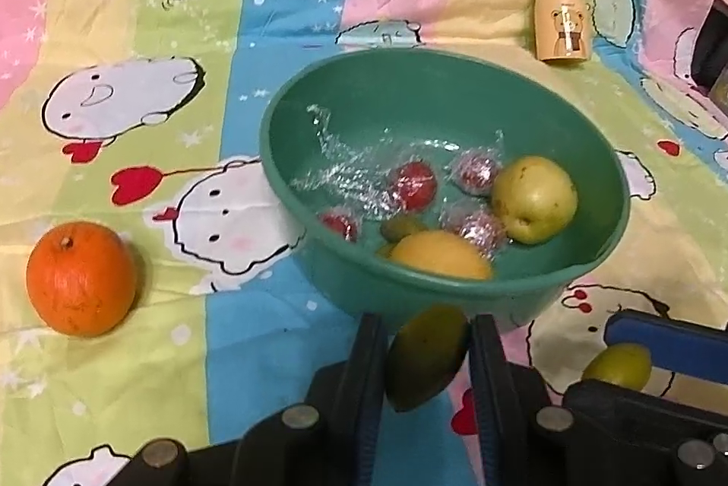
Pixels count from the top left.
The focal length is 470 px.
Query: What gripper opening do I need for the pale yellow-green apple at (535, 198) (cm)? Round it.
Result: Something like 5 centimeters.
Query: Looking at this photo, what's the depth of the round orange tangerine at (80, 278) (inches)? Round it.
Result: It's about 7 inches away.
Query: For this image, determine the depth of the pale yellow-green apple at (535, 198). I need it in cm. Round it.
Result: The pale yellow-green apple at (535, 198) sits about 27 centimeters away.
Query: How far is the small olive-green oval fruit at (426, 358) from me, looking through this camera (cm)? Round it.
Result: Roughly 11 centimeters from the viewpoint.
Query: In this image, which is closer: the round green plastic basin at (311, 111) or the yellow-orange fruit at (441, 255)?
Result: Closer: the yellow-orange fruit
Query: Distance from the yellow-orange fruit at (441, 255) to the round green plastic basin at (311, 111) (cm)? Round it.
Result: They're about 13 centimeters apart.
